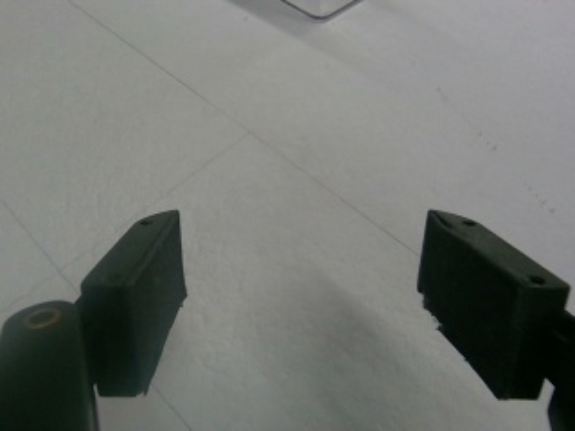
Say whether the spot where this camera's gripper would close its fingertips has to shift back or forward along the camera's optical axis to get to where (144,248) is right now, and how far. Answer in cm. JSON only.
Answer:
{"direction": "back", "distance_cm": 3.5}

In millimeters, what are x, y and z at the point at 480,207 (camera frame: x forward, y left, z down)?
(162, -78, -3)

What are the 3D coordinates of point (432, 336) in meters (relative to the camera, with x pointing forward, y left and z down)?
(0.131, -0.048, 0.040)

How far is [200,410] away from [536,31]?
26.7 centimetres

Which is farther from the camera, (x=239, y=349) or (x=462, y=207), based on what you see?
(x=462, y=207)

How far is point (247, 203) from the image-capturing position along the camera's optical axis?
153 mm

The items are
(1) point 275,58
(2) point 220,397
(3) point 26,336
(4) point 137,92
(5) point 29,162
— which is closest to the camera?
(3) point 26,336

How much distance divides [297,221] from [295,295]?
30 mm

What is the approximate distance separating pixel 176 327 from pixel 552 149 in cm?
18.0

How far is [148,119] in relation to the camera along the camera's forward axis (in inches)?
6.78

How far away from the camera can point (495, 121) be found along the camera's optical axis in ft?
0.625

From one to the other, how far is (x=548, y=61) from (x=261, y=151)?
172 mm

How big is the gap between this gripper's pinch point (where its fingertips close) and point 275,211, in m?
0.041

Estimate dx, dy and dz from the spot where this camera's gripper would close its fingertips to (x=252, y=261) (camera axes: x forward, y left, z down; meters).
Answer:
(0.028, 0.016, 0.010)

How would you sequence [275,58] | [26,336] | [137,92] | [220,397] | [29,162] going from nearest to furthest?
[26,336] < [220,397] < [29,162] < [137,92] < [275,58]

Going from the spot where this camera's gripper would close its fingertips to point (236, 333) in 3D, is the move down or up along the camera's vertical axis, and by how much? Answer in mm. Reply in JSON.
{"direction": "down", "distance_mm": 32}

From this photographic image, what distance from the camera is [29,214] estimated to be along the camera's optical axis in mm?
142

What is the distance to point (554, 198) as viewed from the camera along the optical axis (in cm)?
16.8

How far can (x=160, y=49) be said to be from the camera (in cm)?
19.9

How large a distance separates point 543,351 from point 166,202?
0.411 feet

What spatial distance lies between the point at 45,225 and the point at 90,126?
0.051m

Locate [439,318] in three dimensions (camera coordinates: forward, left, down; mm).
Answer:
(93, -35, 24)

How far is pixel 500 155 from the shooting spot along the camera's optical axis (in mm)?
178

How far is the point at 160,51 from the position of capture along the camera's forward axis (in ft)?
0.650

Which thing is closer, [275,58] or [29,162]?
[29,162]

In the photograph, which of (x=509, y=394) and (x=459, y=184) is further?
(x=459, y=184)

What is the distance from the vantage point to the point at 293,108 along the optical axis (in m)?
0.183
